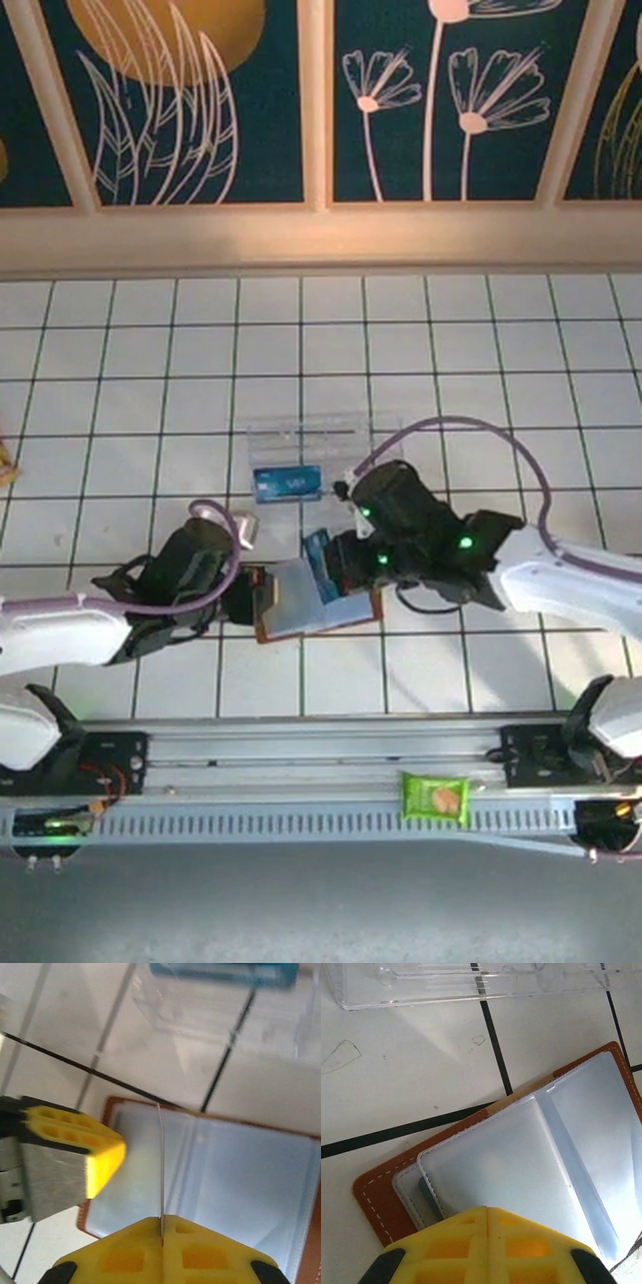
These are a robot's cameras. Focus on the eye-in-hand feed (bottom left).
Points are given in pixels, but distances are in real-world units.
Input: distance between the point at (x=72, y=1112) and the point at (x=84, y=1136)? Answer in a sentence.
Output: It's about 27 mm.
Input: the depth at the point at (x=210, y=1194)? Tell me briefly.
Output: 163 mm, roughly.
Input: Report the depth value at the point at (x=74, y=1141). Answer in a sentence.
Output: Its depth is about 158 mm.
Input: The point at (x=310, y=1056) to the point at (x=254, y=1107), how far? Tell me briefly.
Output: Just about 40 mm.
